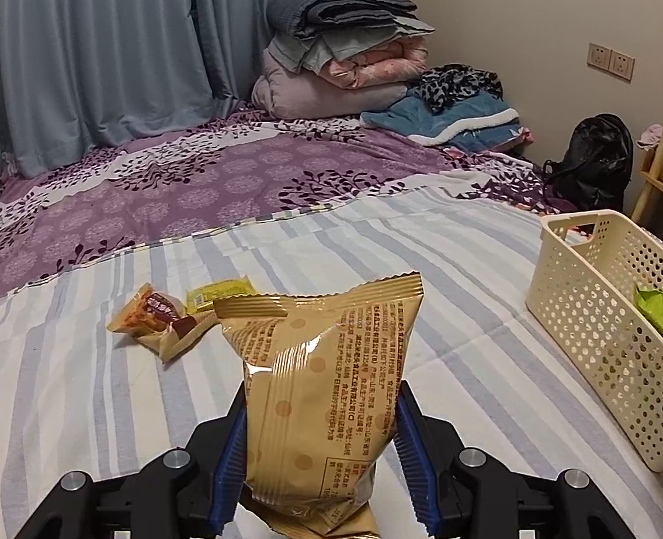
Tell me how far into the scene the striped sheet located at (x=63, y=415) sits, measured from the camera.
25.1 cm
As seen in the photo, which lies farther from the camera: the cream basket located at (x=612, y=339) or the tan snack bag located at (x=320, y=386)?
The cream basket
is the spot at pixel (x=230, y=138) behind the purple flowered bedspread located at (x=186, y=193) depth-wise
Return a boolean.
True
Please tell me the depth of the blue curtains located at (x=92, y=35) as seen from the camera.
89.7 cm
